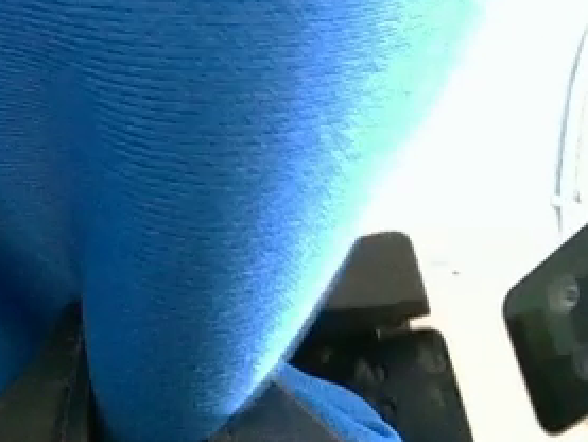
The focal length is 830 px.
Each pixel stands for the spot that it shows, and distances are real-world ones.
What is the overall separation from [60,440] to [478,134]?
79.7 cm

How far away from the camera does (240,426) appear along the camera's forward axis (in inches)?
3.68

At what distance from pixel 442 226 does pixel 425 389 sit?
67.6 cm

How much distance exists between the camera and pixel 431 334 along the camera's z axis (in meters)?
0.206

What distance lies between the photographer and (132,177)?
0.265 ft

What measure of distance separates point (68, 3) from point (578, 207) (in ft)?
2.756

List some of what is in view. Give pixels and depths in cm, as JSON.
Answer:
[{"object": "cloth", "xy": [62, 37], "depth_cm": 7.4}]

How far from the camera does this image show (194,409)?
0.315 feet

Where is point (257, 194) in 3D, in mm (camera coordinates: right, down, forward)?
(-4, -3, 81)

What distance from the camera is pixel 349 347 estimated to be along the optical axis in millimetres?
205

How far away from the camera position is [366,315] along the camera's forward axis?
0.202m

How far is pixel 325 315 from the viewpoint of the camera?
200 millimetres

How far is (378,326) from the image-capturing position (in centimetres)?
20.4

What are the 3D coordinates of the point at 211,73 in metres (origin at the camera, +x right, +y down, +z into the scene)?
(-0.007, -0.013, 0.073)
